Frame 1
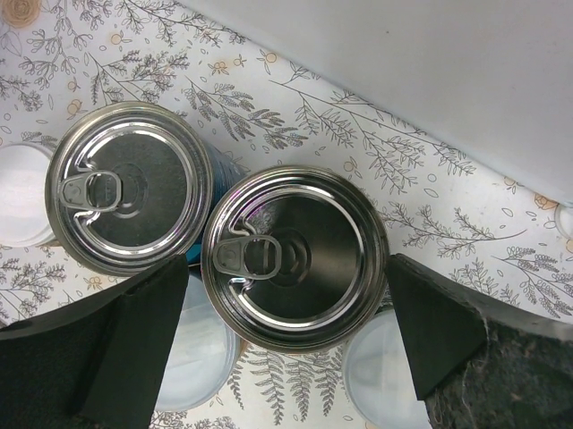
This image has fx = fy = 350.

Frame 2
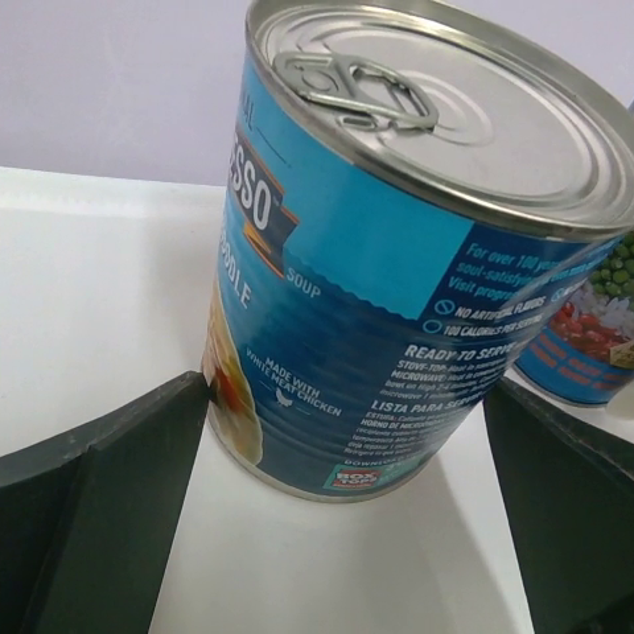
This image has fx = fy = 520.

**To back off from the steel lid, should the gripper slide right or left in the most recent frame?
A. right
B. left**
B. left

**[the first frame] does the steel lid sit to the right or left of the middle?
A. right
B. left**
B. left

